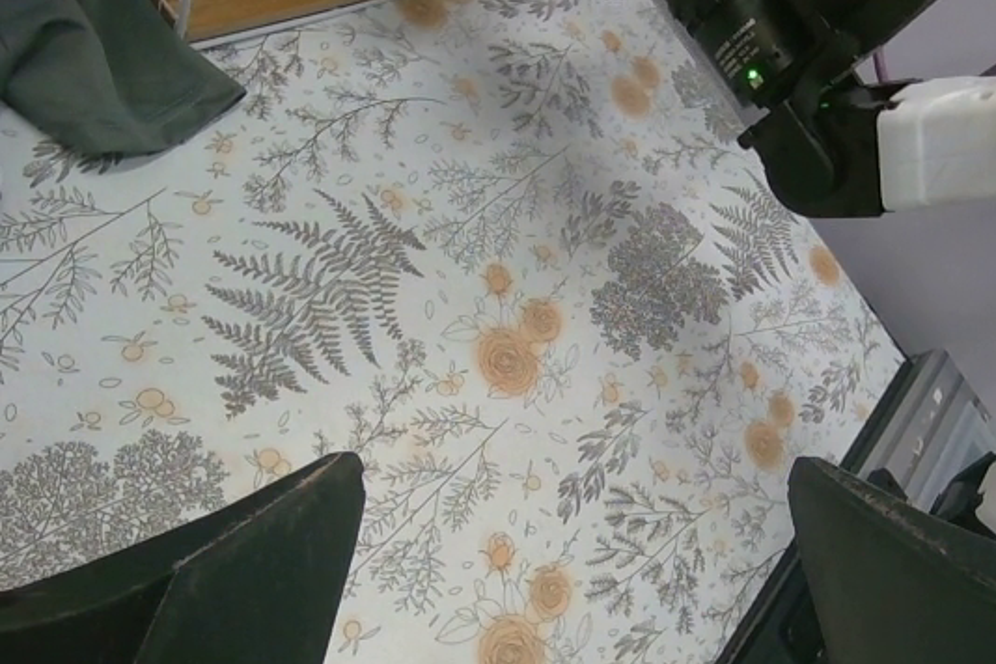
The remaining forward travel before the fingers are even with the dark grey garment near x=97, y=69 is 0.251 m.
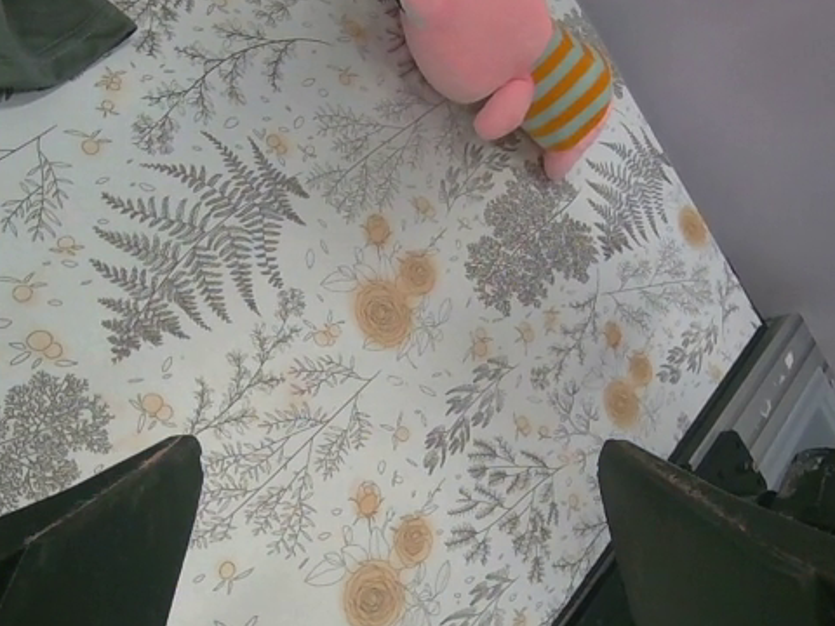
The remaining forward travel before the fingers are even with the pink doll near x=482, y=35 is 0.365 m.
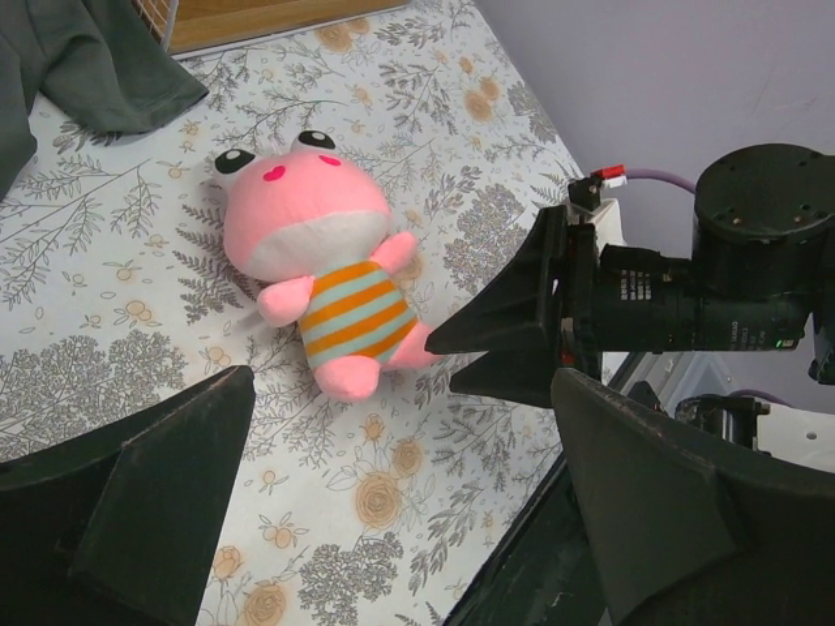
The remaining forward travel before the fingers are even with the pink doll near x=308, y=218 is 0.178 m.
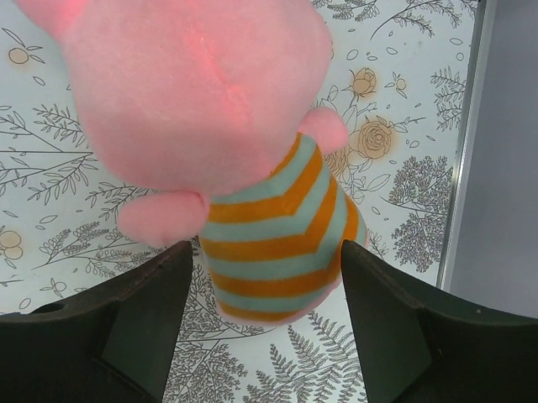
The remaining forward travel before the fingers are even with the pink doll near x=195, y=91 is 0.024 m.
